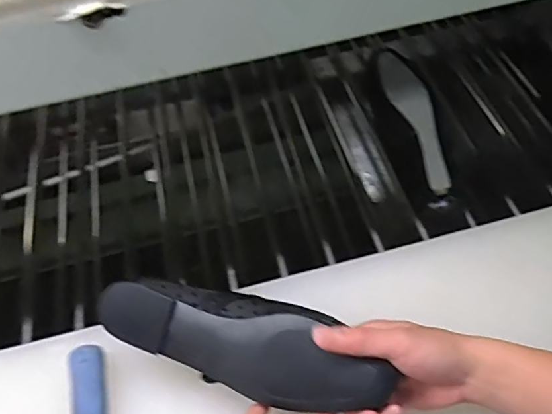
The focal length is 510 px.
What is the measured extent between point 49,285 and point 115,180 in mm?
277

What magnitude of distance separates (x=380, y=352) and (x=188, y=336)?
172mm

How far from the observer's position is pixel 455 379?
15.43 inches

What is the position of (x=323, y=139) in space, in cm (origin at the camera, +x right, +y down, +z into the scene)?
(10.8, -13.8, 111.4)

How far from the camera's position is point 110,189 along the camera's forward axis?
1.245 metres

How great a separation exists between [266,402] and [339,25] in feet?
1.723

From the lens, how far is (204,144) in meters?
1.244

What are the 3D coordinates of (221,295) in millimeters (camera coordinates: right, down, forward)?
(-48, 83, 469)

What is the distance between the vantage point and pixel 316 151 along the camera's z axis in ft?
3.616

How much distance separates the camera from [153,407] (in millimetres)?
485

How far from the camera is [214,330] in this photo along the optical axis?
1.442 feet

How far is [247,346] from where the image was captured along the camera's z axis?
0.427m

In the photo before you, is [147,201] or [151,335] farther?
[147,201]

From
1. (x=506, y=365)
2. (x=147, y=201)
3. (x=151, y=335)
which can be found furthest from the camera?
(x=147, y=201)

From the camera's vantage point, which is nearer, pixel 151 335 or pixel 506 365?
pixel 506 365

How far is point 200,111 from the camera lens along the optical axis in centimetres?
123.3

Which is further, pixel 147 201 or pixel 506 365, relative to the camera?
pixel 147 201

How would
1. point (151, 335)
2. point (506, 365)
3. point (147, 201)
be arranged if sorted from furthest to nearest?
1. point (147, 201)
2. point (151, 335)
3. point (506, 365)

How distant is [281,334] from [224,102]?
2.917 feet

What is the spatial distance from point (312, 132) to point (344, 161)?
0.101 metres

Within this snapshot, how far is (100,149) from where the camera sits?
1.244 meters

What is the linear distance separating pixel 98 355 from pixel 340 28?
1.708ft

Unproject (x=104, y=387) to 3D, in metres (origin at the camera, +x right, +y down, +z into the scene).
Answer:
(-0.167, 0.179, 0.503)
